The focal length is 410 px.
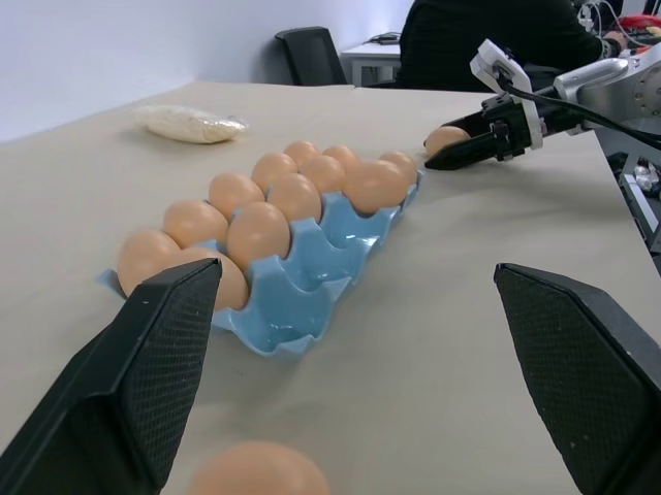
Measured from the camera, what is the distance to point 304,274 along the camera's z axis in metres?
0.249

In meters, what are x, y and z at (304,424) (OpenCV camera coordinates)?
(-0.011, 0.080, 0.183)

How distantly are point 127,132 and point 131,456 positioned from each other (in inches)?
26.07

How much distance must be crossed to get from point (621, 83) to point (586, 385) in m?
0.398

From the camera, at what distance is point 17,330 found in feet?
0.817

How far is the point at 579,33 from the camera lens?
37.58 inches

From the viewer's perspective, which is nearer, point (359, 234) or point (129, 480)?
point (129, 480)

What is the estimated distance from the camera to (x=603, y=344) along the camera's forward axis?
2.51 inches

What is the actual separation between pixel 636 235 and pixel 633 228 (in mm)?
12

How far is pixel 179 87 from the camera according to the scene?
34.43 inches

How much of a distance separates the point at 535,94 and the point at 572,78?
37mm

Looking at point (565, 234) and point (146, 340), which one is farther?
point (565, 234)

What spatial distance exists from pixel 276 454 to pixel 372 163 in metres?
0.236

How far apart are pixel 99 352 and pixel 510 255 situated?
0.288 meters

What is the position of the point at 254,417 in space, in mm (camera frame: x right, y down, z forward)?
(-35, 79, 187)

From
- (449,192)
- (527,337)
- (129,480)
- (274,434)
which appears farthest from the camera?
(449,192)

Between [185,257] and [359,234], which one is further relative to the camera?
[359,234]

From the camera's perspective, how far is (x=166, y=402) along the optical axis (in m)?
0.071

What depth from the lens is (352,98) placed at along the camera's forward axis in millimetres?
760

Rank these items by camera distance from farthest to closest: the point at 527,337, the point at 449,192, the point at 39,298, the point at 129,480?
the point at 449,192
the point at 39,298
the point at 527,337
the point at 129,480

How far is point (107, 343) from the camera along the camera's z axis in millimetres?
63

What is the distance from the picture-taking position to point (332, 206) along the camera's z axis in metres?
0.291

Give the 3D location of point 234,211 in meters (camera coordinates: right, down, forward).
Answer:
(-0.066, -0.026, 0.285)
